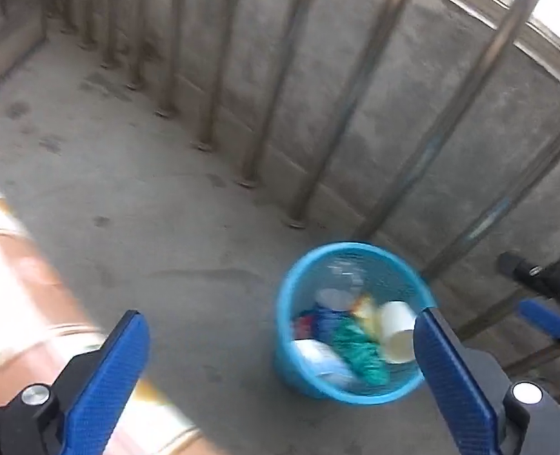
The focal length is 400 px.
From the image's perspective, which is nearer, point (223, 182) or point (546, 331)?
point (546, 331)

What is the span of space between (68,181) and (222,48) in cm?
44.9

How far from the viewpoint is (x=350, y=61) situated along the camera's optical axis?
71.7 cm

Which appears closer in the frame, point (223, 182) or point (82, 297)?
point (82, 297)

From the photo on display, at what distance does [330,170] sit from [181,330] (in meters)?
0.49

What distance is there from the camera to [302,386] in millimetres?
601

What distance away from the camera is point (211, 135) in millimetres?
919

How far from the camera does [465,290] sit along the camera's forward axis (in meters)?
0.83

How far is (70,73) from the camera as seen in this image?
99.3 centimetres

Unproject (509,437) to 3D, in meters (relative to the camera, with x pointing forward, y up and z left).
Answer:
(0.062, -0.043, -0.046)

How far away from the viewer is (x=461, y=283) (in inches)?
32.66

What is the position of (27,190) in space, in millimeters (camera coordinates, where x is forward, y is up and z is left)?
(763, 80, 570)

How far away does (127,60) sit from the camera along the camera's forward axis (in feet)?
3.41

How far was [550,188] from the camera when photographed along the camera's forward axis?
58.0cm

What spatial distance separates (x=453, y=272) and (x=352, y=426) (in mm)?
408

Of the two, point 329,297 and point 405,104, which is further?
point 405,104

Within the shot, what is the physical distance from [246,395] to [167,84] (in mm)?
731
